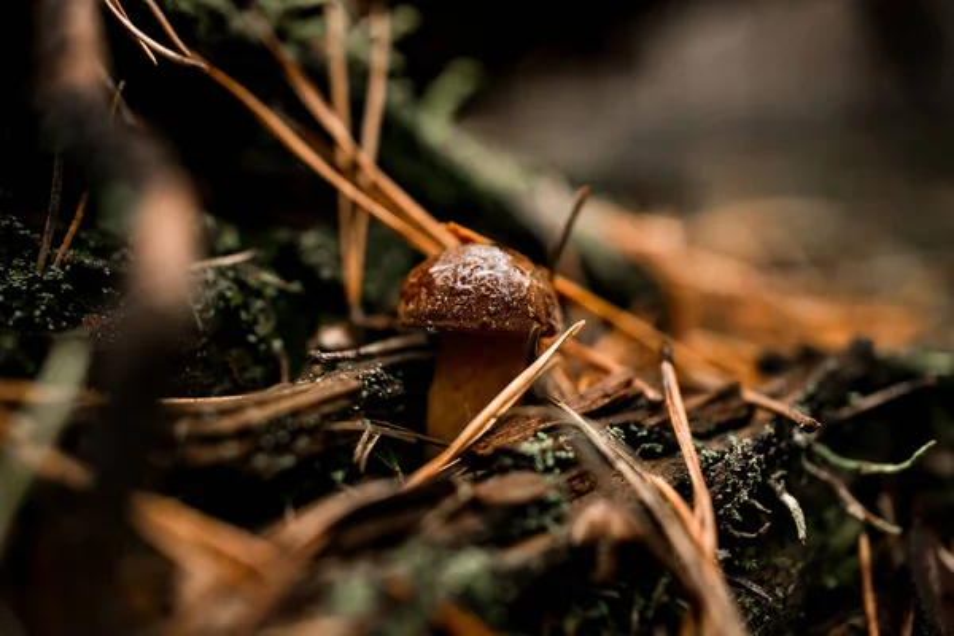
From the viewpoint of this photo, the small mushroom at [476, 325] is 6.4 inches away.
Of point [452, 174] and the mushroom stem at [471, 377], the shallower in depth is the mushroom stem at [471, 377].
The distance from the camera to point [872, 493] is 7.6 inches.
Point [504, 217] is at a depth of 9.9 inches.
